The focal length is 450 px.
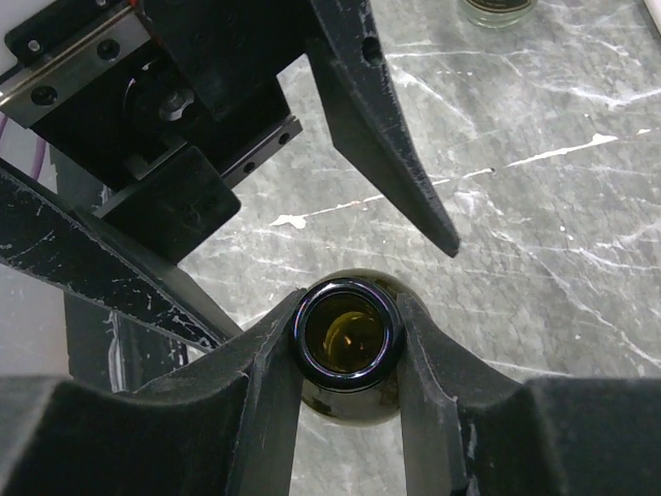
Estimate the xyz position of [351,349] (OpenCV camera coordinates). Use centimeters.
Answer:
(0.6, 2.7, 11.9)

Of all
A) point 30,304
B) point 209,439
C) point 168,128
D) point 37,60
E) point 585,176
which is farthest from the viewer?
point 30,304

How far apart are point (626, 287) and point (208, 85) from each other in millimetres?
370

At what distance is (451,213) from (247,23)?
301mm

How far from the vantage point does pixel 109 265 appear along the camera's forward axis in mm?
134

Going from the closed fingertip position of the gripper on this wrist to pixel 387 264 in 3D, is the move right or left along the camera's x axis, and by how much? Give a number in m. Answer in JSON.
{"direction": "right", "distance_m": 0.046}

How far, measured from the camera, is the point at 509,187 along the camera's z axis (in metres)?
0.396

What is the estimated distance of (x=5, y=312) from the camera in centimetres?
48.6

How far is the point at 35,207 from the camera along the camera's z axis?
118mm

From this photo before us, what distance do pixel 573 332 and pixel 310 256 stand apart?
241 mm

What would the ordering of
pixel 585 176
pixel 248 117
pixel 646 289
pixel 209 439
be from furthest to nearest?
pixel 585 176 > pixel 646 289 > pixel 248 117 > pixel 209 439

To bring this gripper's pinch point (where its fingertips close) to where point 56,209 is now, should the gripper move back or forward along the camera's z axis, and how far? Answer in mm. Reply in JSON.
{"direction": "back", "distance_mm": 28}

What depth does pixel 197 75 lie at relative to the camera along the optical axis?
0.459 ft

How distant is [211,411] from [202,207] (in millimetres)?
131

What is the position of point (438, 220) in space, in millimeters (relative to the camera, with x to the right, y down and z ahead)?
(41, -10, 165)

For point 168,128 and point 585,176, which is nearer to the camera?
point 168,128

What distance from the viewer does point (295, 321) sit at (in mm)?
118

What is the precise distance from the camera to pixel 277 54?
154 millimetres

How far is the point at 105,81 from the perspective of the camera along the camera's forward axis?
0.451 feet

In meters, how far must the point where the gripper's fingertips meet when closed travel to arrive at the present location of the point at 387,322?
0.041

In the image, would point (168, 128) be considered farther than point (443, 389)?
Yes

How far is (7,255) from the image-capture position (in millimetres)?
121

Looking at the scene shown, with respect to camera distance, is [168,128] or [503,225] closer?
[168,128]

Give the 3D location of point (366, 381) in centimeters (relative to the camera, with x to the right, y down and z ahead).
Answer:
(0.9, 3.1, 10.5)

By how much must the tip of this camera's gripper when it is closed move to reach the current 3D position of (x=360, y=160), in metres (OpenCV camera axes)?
(0.006, -0.054, 0.033)

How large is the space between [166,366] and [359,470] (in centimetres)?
20.4

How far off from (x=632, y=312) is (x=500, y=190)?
0.496 ft
